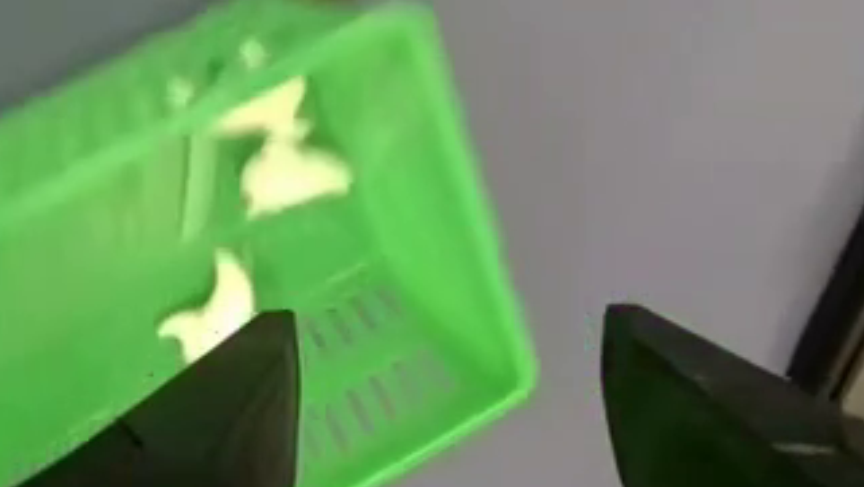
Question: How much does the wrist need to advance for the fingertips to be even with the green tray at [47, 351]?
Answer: 9.3 centimetres.

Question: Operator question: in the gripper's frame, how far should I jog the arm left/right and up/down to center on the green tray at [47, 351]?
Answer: 8.8 centimetres to the left and 5.0 centimetres down.

